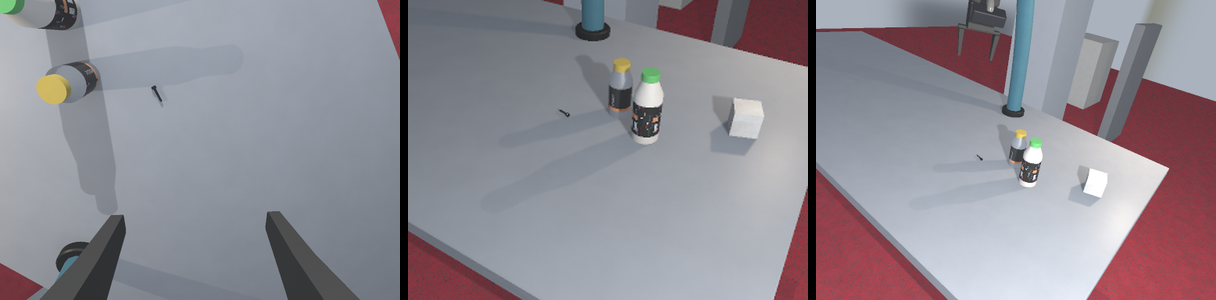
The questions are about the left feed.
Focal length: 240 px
Between the bolt at pixel (156, 92) and the bottle at pixel (68, 82), which is nearer the lens?
=> bottle
what is distance between the point at (343, 50) and the bolt at pixel (156, 92)
(in m) Just the number.
=> 0.29
How far does the camera sit from the point at (0, 113) in m? Just the number.
=> 0.37
Farther one, the point at (353, 278) or the point at (153, 145)?
=> point at (353, 278)
Which one is more distant from the lens: the point at (364, 272) or the point at (343, 50)?
=> point at (364, 272)
